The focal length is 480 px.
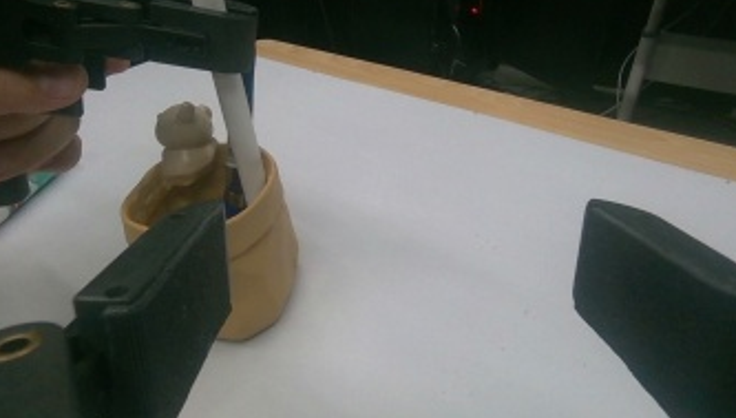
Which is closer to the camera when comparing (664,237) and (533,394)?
(664,237)

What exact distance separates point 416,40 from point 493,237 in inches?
53.25

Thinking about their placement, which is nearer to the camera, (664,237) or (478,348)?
(664,237)

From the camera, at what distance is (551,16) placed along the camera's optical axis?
173.1cm

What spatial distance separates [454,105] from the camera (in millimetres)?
502

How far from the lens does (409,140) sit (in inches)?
16.07

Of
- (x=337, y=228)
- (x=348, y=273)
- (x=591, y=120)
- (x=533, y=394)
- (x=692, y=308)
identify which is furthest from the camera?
(x=591, y=120)

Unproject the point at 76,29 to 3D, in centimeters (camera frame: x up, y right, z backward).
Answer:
(6.1, -9.9, -15.7)

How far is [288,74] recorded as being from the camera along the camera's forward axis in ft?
1.76

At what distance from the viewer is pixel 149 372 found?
2.52 inches

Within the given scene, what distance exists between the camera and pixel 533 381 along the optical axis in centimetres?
22.4

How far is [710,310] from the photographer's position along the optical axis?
0.07 metres

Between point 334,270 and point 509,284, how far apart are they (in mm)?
99

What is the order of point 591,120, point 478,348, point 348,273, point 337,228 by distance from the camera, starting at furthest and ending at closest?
point 591,120, point 337,228, point 348,273, point 478,348

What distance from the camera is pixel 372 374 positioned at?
228 mm

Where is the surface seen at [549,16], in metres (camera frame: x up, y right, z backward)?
(0.700, 0.657, -1.744)

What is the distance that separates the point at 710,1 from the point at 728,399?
6.505 feet

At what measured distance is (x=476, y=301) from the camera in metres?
0.26

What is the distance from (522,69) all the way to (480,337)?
6.282 ft

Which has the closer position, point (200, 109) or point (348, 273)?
point (200, 109)

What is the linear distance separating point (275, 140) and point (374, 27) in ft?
3.89

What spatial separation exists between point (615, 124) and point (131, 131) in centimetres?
45.2

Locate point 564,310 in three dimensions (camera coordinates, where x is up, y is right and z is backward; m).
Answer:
(-0.053, 0.103, -0.256)
